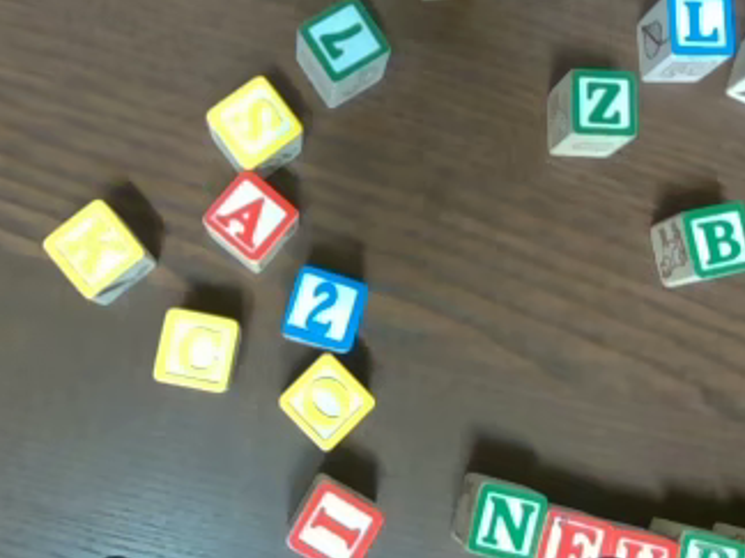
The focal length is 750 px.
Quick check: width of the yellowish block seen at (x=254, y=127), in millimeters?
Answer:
33 millimeters.
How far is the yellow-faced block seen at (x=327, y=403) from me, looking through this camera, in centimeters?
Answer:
30.7 centimeters.
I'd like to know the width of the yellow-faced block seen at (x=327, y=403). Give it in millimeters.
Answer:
30 millimeters.
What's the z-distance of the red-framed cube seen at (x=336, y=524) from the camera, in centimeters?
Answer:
30.4 centimeters.
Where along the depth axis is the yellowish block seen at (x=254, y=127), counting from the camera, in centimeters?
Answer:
31.1 centimeters.
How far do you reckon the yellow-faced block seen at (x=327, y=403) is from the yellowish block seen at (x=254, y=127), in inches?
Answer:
4.7 inches.
